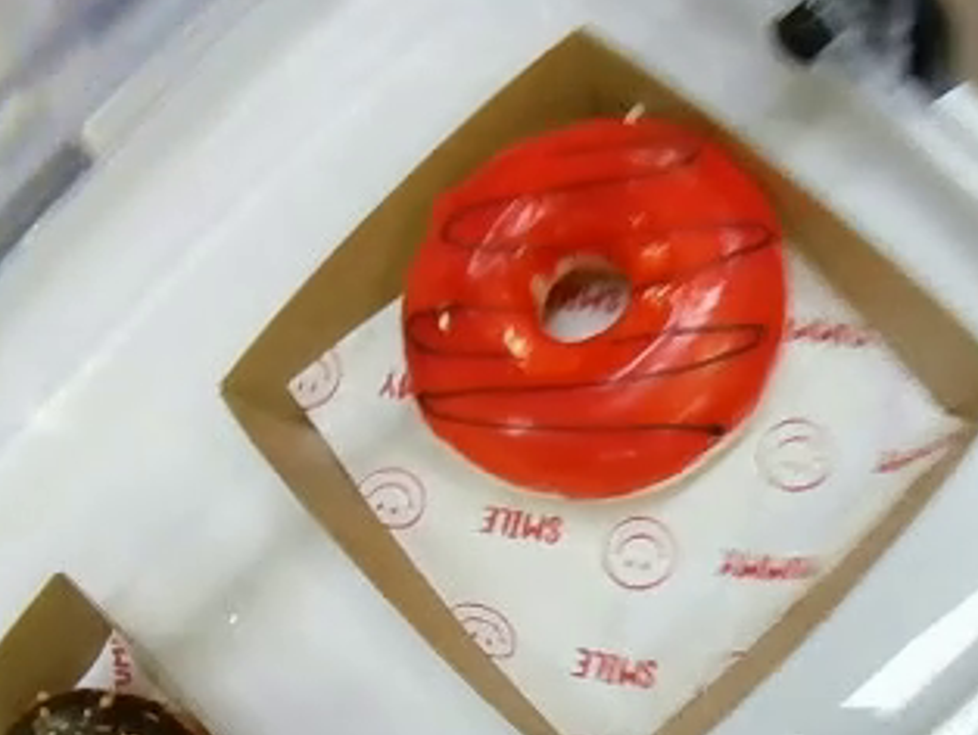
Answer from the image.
Query: What's the grasp width for the red-glazed donut (inches)?
Result: roughly 3 inches
Query: What's the camera depth reading for the red-glazed donut (inches)?
Result: roughly 10 inches
